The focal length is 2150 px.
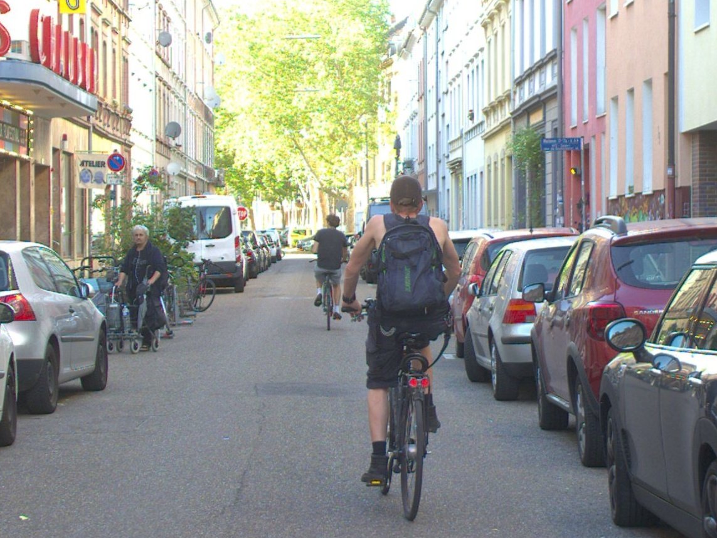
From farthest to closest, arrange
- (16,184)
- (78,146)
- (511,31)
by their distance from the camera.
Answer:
1. (511,31)
2. (78,146)
3. (16,184)

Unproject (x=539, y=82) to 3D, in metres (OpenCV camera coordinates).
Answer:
(4.89, -4.99, 57.94)

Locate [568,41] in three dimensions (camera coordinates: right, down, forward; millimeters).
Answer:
(5008, -5384, 51135)

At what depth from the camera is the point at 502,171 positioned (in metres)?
72.3

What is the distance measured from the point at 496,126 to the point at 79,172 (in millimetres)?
23486

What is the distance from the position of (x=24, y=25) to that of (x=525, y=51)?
23037 millimetres

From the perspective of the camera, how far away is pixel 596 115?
46.2 m

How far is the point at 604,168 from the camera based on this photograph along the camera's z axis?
46305 millimetres

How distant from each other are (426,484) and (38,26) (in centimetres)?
3467

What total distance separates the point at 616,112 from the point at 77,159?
16627 mm

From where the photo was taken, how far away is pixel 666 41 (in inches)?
1364

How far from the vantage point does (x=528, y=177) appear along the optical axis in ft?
204

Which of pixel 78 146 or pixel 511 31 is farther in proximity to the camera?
pixel 511 31

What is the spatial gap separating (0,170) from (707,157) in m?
15.0

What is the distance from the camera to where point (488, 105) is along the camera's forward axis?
7832 centimetres

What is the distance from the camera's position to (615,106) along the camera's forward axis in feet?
139

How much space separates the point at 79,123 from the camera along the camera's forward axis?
53016 mm

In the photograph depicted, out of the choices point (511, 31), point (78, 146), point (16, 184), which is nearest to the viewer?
point (16, 184)

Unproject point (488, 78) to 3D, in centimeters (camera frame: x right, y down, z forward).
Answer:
(463, -675, 7657)

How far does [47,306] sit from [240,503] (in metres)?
6.43

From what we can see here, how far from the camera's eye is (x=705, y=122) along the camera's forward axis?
102ft
